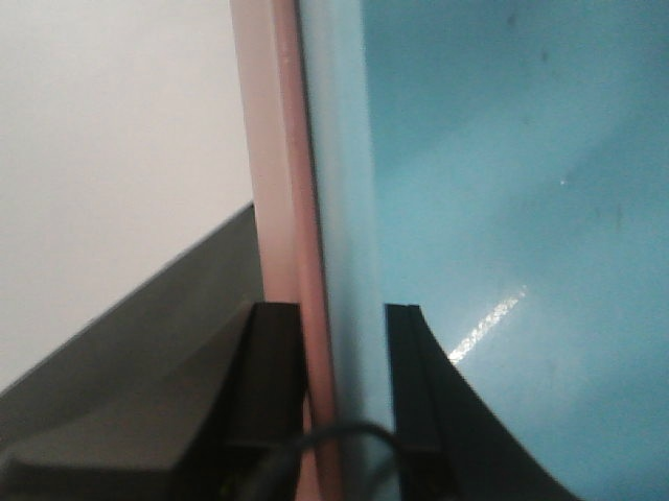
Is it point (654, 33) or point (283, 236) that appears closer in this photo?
point (283, 236)

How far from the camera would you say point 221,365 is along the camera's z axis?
0.08 metres

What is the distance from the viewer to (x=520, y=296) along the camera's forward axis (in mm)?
196

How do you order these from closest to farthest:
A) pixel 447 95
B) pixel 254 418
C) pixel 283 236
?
pixel 254 418 < pixel 283 236 < pixel 447 95

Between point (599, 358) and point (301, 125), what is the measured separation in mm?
171

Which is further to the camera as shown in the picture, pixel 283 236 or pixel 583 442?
pixel 583 442

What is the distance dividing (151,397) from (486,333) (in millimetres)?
148

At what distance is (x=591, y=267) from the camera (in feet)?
0.66

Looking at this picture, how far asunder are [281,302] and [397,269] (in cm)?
9.1

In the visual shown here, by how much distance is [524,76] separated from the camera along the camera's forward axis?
0.19 metres

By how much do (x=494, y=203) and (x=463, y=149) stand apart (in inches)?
0.91

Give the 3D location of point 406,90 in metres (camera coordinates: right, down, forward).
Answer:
(0.031, -0.051, 0.192)

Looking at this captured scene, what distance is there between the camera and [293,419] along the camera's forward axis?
0.06 metres

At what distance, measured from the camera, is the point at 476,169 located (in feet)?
0.63

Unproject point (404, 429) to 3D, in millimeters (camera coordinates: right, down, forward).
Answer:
(12, 29, 74)

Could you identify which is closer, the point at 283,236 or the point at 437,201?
the point at 283,236

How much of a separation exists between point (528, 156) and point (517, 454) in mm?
145

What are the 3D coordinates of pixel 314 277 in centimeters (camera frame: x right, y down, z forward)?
(-0.2, 0.9, 9.4)

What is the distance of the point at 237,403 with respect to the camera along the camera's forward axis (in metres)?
0.07

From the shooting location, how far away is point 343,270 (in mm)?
84

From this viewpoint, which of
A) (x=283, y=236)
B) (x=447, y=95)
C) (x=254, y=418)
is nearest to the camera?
(x=254, y=418)

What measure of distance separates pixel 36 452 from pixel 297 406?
30 mm

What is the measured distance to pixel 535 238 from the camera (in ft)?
0.64
